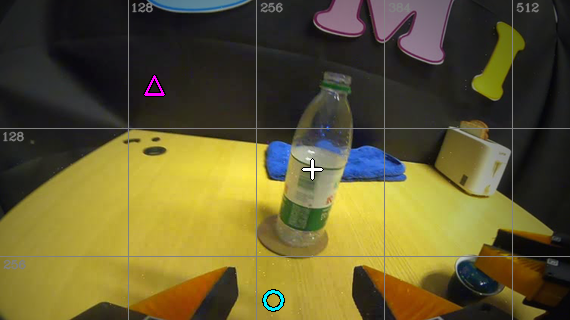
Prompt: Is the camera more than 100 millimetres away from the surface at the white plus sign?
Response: Yes.

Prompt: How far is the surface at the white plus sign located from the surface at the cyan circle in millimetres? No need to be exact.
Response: A straight line from the surface at the white plus sign to the surface at the cyan circle would be 176 millimetres long.

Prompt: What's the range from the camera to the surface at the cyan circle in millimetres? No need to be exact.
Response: Measured from the camera, the surface at the cyan circle is 231 millimetres away.

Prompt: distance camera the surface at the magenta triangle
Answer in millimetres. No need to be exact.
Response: From the lens, the surface at the magenta triangle is about 526 millimetres away.

